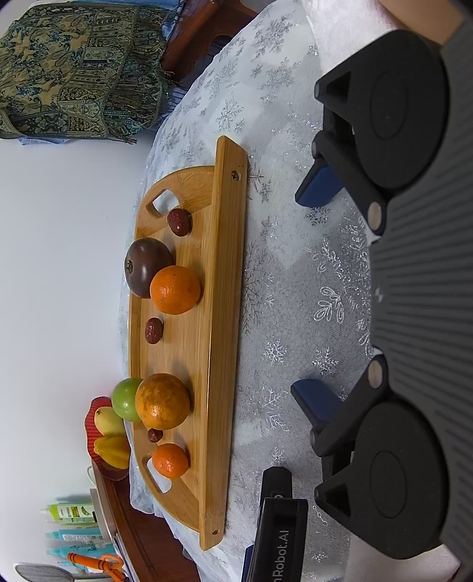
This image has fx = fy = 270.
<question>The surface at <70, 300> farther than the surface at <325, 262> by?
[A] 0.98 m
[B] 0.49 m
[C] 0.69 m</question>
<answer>B</answer>
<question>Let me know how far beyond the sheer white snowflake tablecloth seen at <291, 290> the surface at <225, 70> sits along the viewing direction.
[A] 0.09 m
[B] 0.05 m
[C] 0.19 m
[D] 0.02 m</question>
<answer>A</answer>
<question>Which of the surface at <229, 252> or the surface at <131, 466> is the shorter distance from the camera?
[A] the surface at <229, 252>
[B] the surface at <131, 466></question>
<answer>A</answer>
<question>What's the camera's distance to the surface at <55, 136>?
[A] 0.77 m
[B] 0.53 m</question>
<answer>B</answer>
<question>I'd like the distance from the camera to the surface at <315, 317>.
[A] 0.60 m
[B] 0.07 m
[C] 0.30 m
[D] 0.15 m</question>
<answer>D</answer>
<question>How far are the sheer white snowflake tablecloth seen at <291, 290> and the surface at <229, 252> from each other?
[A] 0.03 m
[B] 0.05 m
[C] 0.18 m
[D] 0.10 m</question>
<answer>B</answer>
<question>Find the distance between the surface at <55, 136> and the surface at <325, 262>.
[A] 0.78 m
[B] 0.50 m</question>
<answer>A</answer>
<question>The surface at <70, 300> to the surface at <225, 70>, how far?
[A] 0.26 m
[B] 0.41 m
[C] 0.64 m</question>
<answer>C</answer>
